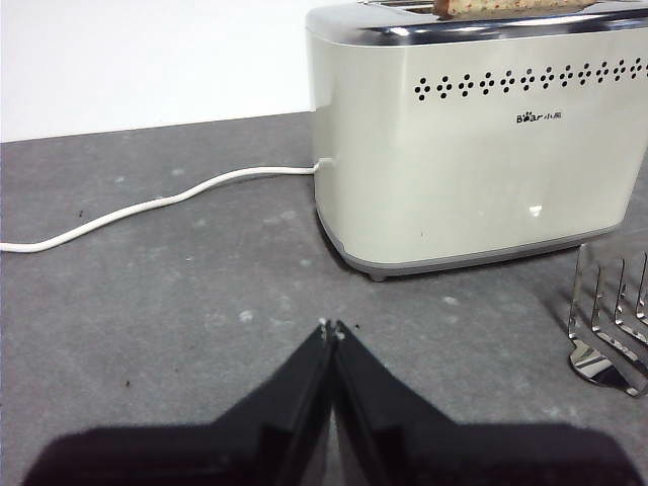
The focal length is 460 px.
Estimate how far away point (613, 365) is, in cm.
27.4
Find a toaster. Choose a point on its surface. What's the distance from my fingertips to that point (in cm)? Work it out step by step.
Where the fingertips would meet: at (331, 336), depth ≈ 13.3 cm
Toaster: at (476, 152), depth ≈ 29.4 cm
Ahead = object depth - fingertip depth = 29.4 - 13.3 = 16.1 cm
Right of the fingertips ≈ 9.2 cm
Down from the fingertips ≈ -8.5 cm
Total distance = √(ahead² + right² + down²) = √(16.1² + 9.2² + (-8.5)²) = 20.4 cm
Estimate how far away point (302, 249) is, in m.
0.39
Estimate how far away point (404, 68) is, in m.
0.26
